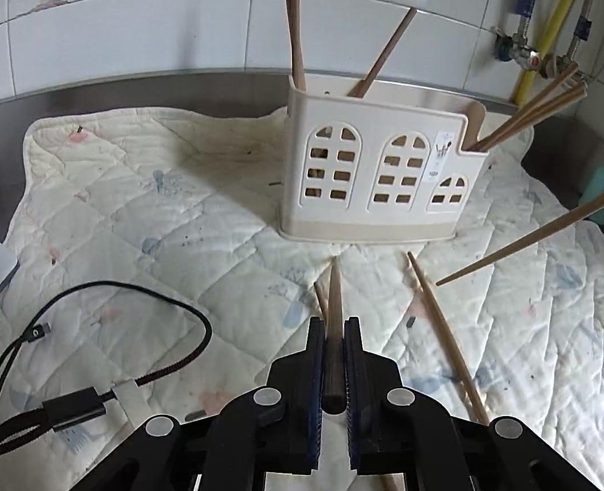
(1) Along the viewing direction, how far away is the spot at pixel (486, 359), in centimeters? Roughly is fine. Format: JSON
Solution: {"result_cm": 24}
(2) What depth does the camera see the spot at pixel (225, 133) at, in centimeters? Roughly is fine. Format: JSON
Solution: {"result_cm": 40}
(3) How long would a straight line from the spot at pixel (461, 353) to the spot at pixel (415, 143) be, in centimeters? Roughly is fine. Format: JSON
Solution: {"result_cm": 18}
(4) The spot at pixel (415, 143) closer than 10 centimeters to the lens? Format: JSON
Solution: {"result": false}
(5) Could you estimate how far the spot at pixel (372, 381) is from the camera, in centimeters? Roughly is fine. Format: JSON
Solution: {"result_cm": 9}
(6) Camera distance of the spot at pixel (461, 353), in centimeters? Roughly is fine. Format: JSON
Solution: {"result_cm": 25}
